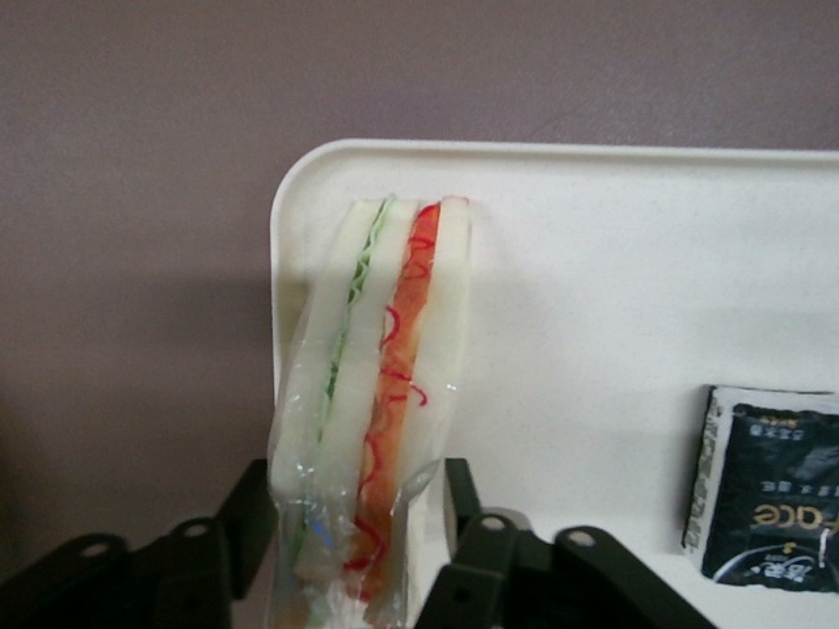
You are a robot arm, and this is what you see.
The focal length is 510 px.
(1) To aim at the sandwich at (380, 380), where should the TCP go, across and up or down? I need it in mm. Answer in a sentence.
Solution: To aim the arm at the sandwich at (380, 380), jog it 1 millimetre to the left and 34 millimetres up.
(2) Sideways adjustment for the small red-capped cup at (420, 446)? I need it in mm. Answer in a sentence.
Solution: I'd need a view that shows the small red-capped cup, and this one doesn't.
